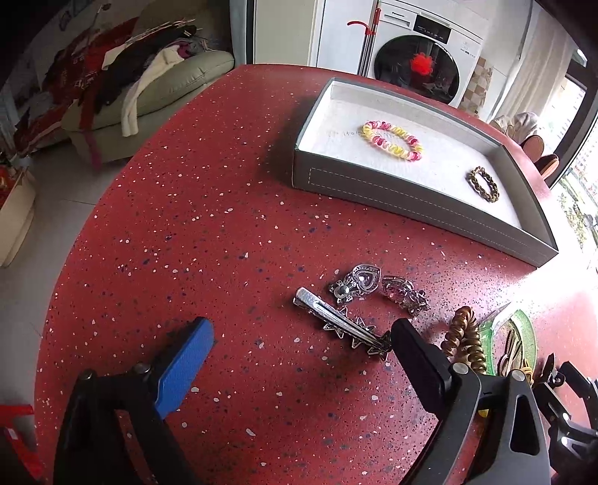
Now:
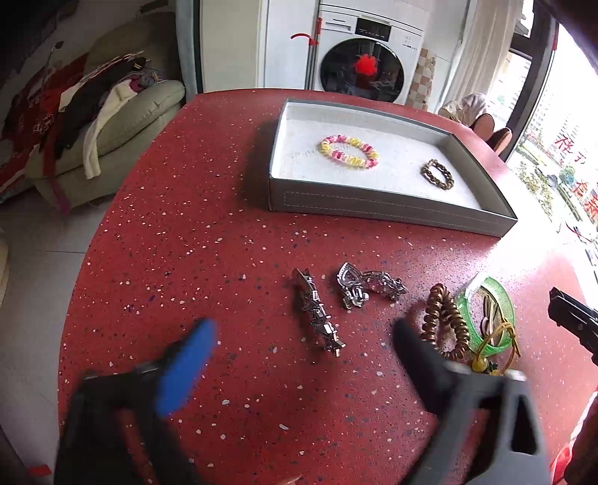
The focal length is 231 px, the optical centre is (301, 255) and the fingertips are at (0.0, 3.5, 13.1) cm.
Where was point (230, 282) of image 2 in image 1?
[229, 259]
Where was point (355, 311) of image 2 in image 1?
[365, 319]
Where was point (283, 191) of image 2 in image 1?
[309, 167]
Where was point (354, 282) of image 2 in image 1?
[371, 286]
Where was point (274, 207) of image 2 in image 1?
[296, 184]
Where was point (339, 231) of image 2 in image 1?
[365, 223]
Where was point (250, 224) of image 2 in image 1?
[267, 198]
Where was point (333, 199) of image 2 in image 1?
[365, 185]
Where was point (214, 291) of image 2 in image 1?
[211, 266]
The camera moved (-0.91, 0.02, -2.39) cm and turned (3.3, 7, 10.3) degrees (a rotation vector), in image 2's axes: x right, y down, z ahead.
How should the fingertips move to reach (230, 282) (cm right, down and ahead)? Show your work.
Match in image 1: (229, 259)
Lens distortion: small
With the camera's turn undone = (229, 259) rotated by (-3.3, -7, -10.3) degrees = (200, 289)
Shift in x = 200 - 230 = -30 px
Pixels from centre = 200 - 301 = -101 px
Depth = (focal length × move right - pixels from centre × move ahead) / shift = (231 × (-0.91) - (-101) × (-2.39)) / (-30) = (-210.21 - 241.39) / (-30) = -451.6 / (-30) = 15.1 cm
Right of the camera ≈ -4.8 cm
Down from the camera ≈ 1.9 cm
From the fingertips = (right, down, depth) - fingertips = (-4.8, 1.9, 15.1) - (0.0, 3.5, 13.1) = (-4.8, -1.6, 2.0) cm
If I closed now, would that point be between the fingertips? no
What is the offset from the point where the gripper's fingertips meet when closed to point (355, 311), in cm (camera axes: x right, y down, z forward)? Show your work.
Match in image 1: (365, 319)
Lens distortion: small
With the camera's turn undone = (365, 319) rotated by (-3.3, -7, -10.3) degrees = (348, 322)
Shift in y = 322 - 311 = 11 px
Pixels from centre = 322 - 255 = 67 px
Depth = (focal length × move down - pixels from centre × move ahead) / shift = (231 × 0.02 - 67 × (-2.39)) / 11 = (4.62 - (-160.13)) / 11 = 164.75 / 11 = 15.0 cm
Right of the camera ≈ 3.7 cm
Down from the camera ≈ 3.8 cm
From the fingertips = (right, down, depth) - fingertips = (3.7, 3.8, 15.0) - (0.0, 3.5, 13.1) = (3.7, 0.3, 1.9) cm
If I closed now, would that point be between the fingertips? no
